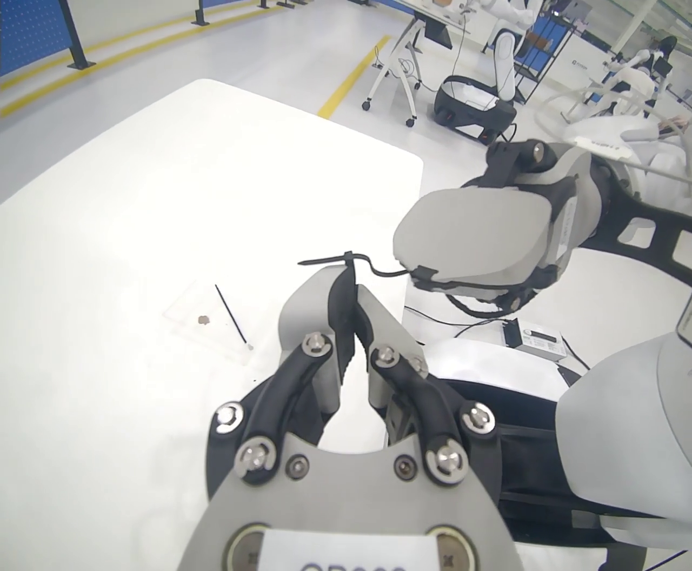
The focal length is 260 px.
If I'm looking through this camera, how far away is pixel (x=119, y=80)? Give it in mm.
Pixel (x=119, y=80) sits about 1689 millimeters away.
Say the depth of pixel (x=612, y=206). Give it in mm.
About 149 millimeters.
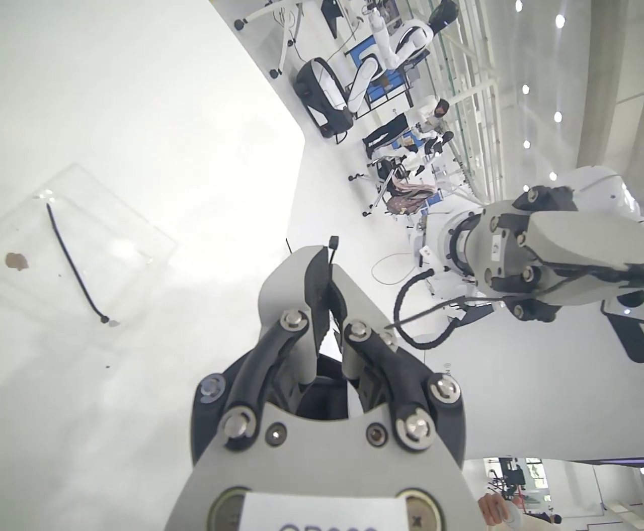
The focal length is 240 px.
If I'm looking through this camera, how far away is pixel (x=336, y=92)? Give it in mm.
Pixel (x=336, y=92) sits about 2358 millimeters away.
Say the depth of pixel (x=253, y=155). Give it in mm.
About 420 millimeters.
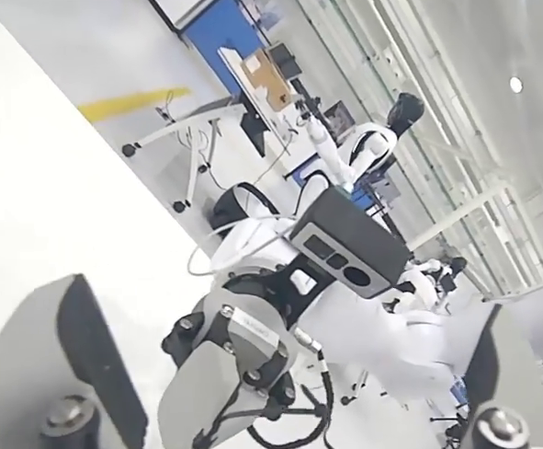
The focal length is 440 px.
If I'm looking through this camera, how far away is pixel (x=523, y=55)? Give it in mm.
Pixel (x=523, y=55) sits about 4975 millimeters away.
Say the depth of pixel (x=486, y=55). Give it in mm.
About 5347 millimeters.
